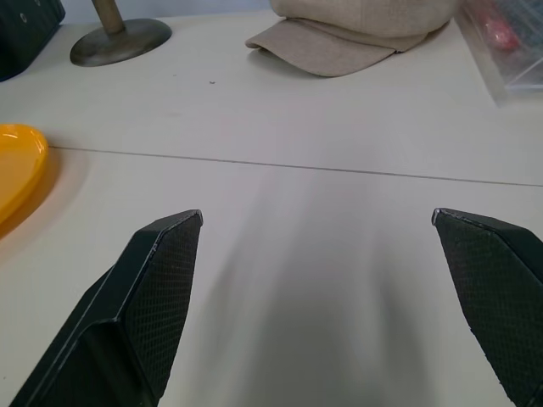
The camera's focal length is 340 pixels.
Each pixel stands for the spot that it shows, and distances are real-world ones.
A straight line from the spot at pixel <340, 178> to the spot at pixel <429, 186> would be six centimetres long.
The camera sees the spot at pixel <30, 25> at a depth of fifty-one centimetres.
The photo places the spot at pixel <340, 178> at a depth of twenty-five centimetres.
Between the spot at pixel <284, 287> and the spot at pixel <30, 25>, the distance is fifty-nine centimetres.
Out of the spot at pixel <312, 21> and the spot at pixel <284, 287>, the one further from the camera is the spot at pixel <312, 21>.
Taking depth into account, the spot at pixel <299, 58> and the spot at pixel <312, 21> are five centimetres apart.
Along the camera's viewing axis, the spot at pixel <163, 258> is seven centimetres out.
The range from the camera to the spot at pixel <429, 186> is twenty-three centimetres.
